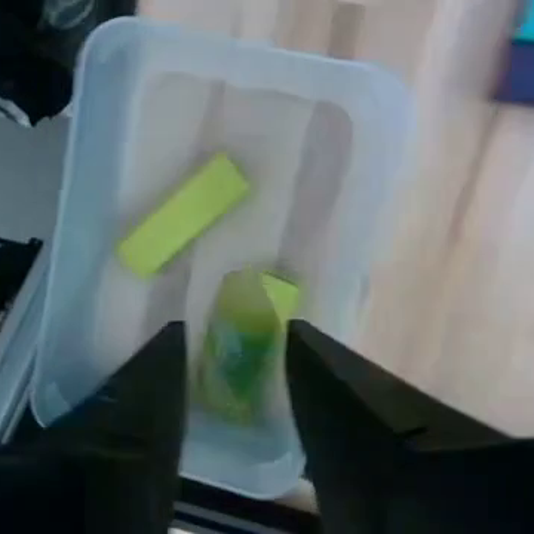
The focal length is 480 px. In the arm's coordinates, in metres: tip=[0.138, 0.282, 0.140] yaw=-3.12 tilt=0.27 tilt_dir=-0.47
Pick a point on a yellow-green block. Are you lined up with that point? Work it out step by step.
Yellow-green block: at (214, 190)
Where the gripper would land: (289, 232)
Offset right in the picture ~ -0.038 m
Offset up in the picture ~ 0.022 m
Picture right, in the arm's axes = (cos(yaw), sin(yaw)) = (cos(-3.12), sin(-3.12)) = (-1.000, -0.022)
Picture up, in the arm's axes = (-sin(yaw), cos(yaw)) = (0.022, -1.000)
Move = offset right * picture right + offset up * picture up = -0.038 * (-1.000, -0.022) + 0.022 * (0.022, -1.000) = (0.038, -0.021) m
New position = tip + move = (0.138, 0.282) + (0.038, -0.021) = (0.176, 0.261) m
Length of the move = sqrt(0.038**2 + (-0.021)**2) = 0.043 m
Lined up (within 0.02 m)? 0.043 >= 0.02, so no
